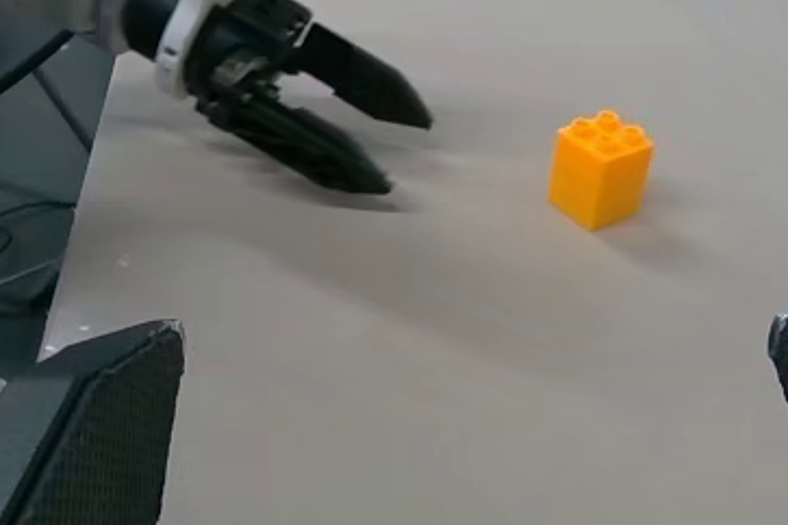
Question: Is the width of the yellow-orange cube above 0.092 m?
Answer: No

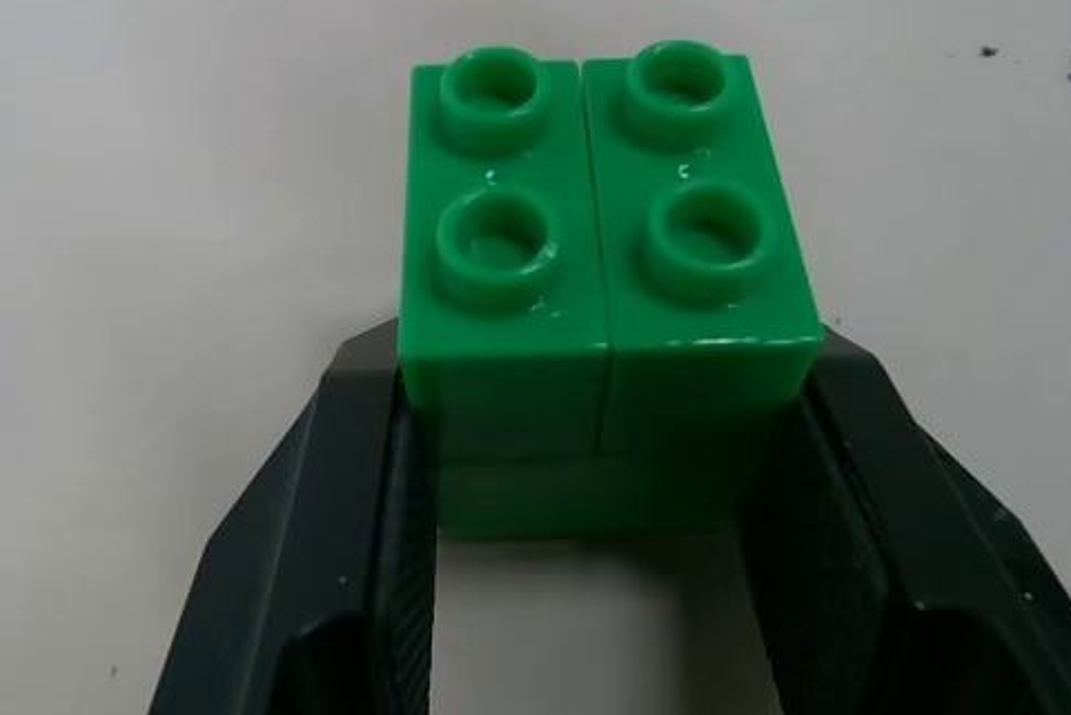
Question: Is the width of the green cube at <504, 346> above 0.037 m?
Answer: No

